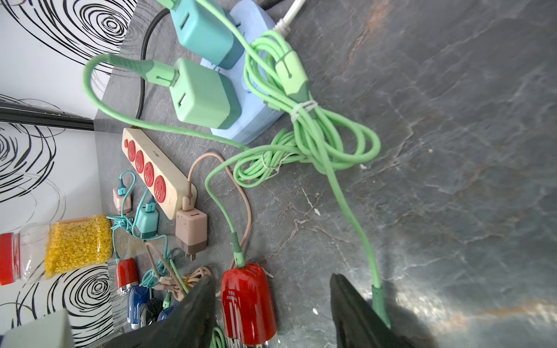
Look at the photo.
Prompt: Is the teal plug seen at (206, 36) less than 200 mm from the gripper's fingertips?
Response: yes

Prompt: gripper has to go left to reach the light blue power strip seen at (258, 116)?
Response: yes

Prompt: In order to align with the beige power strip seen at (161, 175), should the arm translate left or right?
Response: left

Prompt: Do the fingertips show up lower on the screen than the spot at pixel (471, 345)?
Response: no

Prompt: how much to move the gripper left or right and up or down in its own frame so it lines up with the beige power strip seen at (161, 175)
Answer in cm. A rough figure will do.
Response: 16 to the left, 4 down

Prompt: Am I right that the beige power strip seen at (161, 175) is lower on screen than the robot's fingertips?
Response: no

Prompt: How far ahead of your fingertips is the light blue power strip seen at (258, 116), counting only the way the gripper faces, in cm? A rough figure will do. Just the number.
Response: 10

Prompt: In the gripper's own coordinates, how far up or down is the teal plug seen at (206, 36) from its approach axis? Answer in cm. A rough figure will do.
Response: 11 up

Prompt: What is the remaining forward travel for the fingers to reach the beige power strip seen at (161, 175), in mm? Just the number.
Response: 185

